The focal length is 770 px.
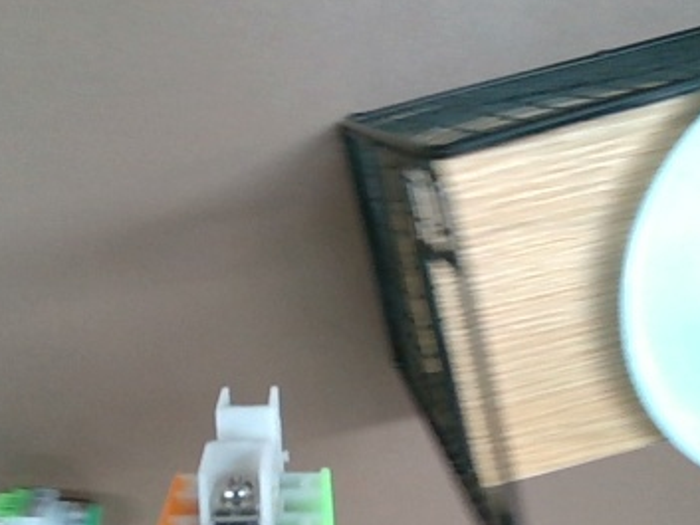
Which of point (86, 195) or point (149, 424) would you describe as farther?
point (149, 424)

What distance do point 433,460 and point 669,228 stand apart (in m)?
0.250

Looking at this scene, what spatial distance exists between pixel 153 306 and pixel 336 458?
0.502 ft

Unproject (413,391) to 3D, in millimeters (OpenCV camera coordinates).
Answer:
(39, 80, 474)

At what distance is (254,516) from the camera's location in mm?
114

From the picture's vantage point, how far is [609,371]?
12.61 inches

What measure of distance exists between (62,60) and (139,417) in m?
0.215

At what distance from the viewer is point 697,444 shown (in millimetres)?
317

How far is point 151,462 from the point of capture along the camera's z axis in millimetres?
479

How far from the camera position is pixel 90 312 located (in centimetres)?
45.3

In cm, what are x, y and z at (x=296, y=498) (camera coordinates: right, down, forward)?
(-0.9, 4.1, 13.1)

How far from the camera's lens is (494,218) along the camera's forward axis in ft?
0.987

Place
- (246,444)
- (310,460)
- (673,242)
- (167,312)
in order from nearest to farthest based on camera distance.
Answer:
(246,444)
(673,242)
(167,312)
(310,460)

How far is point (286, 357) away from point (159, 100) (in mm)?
169

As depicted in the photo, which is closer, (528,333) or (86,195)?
(528,333)

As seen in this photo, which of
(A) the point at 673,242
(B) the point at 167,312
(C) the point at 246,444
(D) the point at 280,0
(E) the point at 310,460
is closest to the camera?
(C) the point at 246,444

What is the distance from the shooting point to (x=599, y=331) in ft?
1.037

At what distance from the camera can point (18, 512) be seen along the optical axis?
1.463 ft

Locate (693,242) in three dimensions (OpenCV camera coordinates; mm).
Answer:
(136, -7, 313)

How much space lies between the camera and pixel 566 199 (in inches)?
11.92

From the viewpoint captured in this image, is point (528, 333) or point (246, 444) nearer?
point (246, 444)

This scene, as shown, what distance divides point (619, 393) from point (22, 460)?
0.359 metres

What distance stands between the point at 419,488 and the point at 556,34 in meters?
0.292
